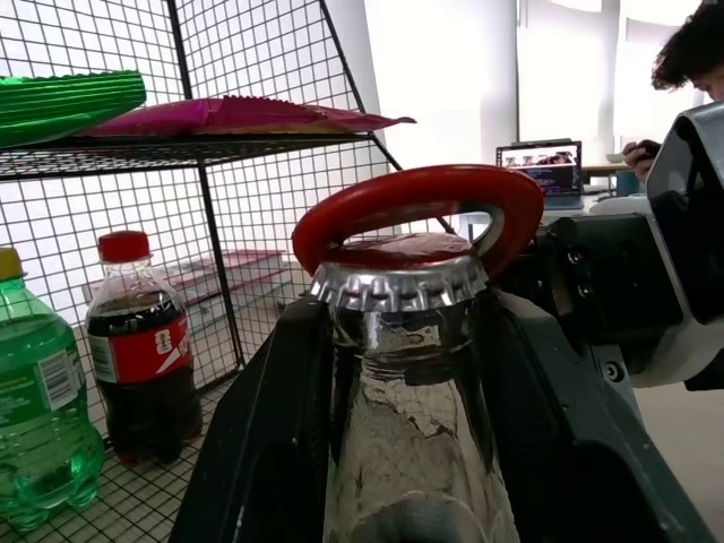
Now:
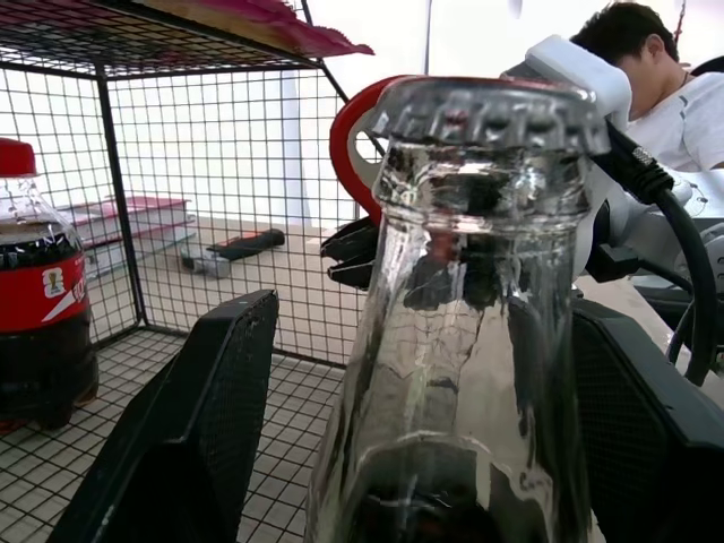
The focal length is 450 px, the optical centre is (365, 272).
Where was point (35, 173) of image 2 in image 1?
[149, 254]
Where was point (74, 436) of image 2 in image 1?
[182, 468]
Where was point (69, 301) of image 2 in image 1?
[176, 356]
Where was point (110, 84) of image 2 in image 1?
[207, 168]
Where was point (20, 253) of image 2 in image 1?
[139, 319]
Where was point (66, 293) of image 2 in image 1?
[172, 349]
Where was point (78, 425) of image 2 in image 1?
[186, 460]
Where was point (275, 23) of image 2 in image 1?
[315, 121]
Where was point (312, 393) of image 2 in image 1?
hidden
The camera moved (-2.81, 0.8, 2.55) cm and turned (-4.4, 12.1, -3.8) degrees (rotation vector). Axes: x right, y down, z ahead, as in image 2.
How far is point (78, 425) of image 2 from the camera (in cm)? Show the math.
Same point in image 1: (186, 460)
Lens distortion: small
Without the rotation = (186, 460) rotated by (4.4, -12.1, 3.8) degrees = (59, 424)
Disparity in x = 59 − 78 = -19 px
Pixels from centre = 59 − 365 = -306 px
Depth = (focal length × move right − pixels from centre × move ahead) ÷ disparity = (450 × (-2.81) − (-306) × 2.55) ÷ (-19) = (-1264.5 − (-780.3)) ÷ (-19) = -484.2 ÷ (-19) = 25.5 cm
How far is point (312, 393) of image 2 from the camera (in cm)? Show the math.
Same point in image 1: hidden, so can't triangulate
Estimated depth ≈ 29.7 cm
